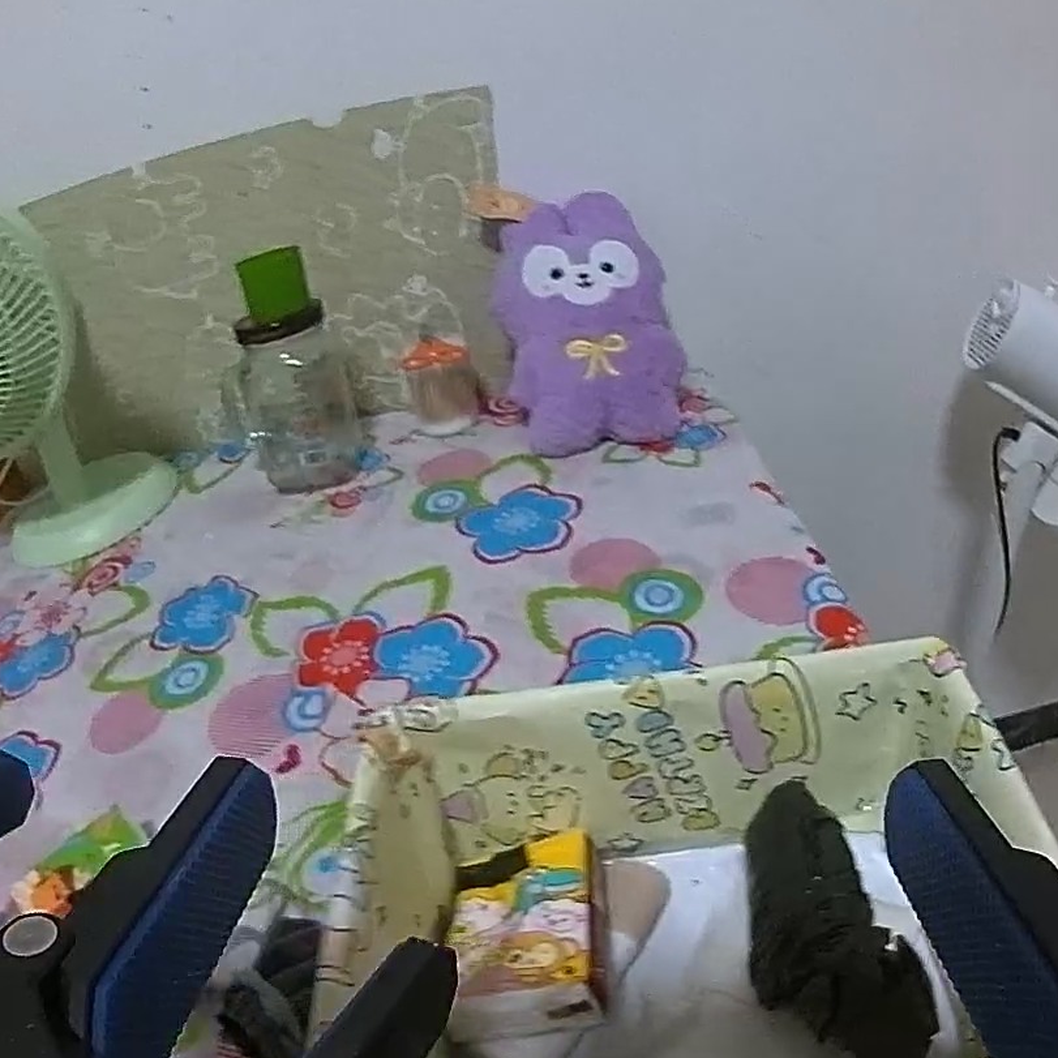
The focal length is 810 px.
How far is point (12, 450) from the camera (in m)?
0.51
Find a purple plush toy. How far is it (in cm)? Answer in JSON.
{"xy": [581, 285], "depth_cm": 58.9}
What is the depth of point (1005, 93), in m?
0.61
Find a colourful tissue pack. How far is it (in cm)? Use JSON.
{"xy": [522, 932], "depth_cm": 22.9}
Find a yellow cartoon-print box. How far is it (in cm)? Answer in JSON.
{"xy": [660, 761], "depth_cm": 26.3}
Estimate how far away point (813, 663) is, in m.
0.25
